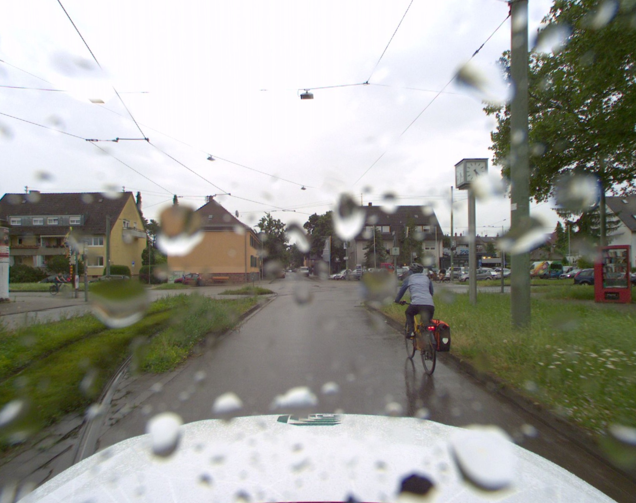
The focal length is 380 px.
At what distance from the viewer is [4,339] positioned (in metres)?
6.88

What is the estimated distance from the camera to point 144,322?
10.6 metres

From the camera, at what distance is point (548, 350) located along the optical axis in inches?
200

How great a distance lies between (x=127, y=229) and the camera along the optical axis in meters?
55.4

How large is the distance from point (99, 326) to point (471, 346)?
29.3ft

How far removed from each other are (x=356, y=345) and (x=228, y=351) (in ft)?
8.47

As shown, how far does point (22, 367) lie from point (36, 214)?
56.8 m

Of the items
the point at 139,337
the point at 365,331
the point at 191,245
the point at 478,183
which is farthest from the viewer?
the point at 191,245

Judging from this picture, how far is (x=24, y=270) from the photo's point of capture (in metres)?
46.2

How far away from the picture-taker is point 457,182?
12.7 metres

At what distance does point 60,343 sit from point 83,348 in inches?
40.1

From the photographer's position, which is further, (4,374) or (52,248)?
(52,248)

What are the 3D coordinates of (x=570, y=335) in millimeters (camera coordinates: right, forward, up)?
(3565, 5545, -1192)

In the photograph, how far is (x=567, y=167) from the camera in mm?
18251

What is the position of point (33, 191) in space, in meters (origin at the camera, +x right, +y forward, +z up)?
(-43.35, 56.76, 8.84)

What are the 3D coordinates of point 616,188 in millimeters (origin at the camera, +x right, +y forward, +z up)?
(15250, 20526, 3146)

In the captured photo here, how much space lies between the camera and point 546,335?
584 cm

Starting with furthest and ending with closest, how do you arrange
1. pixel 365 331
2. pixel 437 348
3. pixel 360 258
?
pixel 360 258
pixel 365 331
pixel 437 348

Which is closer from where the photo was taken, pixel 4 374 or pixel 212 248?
pixel 4 374

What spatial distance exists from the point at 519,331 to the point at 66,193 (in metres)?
65.3

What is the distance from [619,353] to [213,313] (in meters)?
7.01

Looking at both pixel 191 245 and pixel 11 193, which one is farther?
pixel 11 193

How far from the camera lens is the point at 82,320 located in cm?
1020
